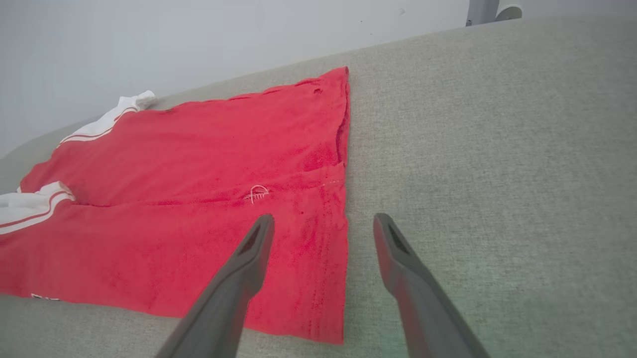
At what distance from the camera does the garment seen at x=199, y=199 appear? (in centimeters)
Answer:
21.0cm
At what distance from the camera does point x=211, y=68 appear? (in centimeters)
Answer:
49.6cm
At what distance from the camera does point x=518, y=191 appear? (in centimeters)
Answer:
15.9cm
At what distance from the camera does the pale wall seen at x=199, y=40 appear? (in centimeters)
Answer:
44.9cm
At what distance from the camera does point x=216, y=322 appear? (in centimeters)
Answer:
6.2cm
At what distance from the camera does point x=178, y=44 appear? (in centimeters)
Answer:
45.6cm
